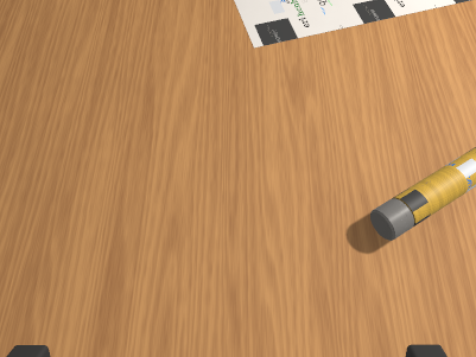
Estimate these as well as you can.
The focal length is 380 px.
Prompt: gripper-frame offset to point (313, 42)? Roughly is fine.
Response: 5 centimetres to the right, 9 centimetres up, 20 centimetres forward

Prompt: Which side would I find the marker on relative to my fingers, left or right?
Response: right

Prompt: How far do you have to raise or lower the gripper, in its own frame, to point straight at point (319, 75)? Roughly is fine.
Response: 6 centimetres up

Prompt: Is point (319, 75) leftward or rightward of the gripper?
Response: right

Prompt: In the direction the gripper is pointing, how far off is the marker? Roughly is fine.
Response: 11 centimetres

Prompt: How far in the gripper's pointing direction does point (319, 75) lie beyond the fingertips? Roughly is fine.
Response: 18 centimetres

